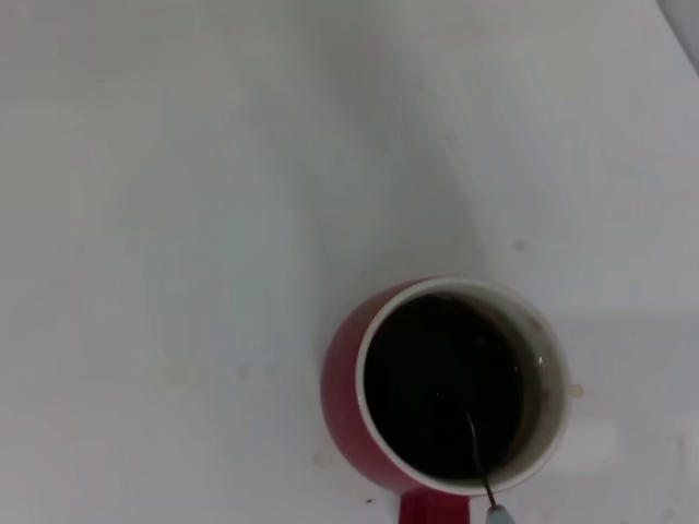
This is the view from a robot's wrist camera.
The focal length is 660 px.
Prompt: Which lies at the greater depth: the spot at (641,96) or the red cup located at (347,382)?
Response: The spot at (641,96) is farther.

Prompt: What is the distance between the camera and the spot at (601,157), in cm?
Response: It's 36.0 cm away.

Prompt: What distance separates the spot at (204,396) from the camera, in cm?
Response: I'd say 30.2 cm.

Prompt: Does the spot at (188,419) appear closer to the camera than the spot at (541,138) in this picture?
Response: yep

Prompt: Depth to the spot at (440,174), please. (Unit: cm)
Response: Roughly 34.4 cm.

Prompt: Where along the depth axis is the spot at (289,43), counting from the camera, in cm?
Response: Somewhere near 34.7 cm.

